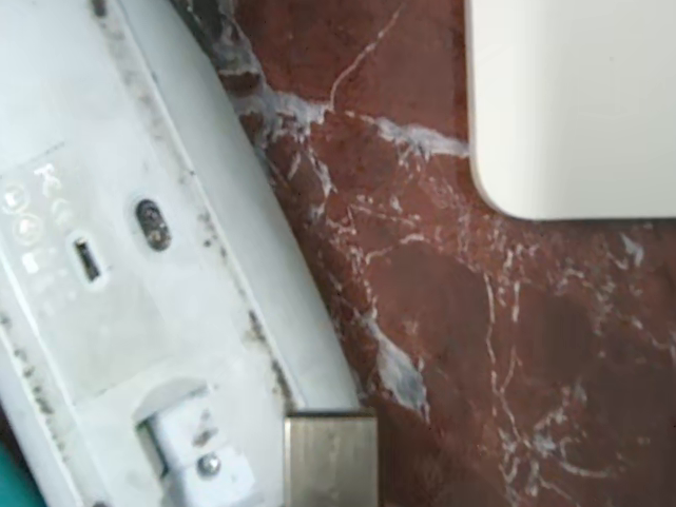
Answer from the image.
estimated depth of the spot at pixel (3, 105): 111 millimeters
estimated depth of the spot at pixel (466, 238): 146 millimeters
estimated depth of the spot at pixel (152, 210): 115 millimeters
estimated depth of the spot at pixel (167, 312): 116 millimeters
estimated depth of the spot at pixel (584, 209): 138 millimeters
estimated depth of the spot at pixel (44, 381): 114 millimeters
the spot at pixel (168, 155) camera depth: 114 millimeters
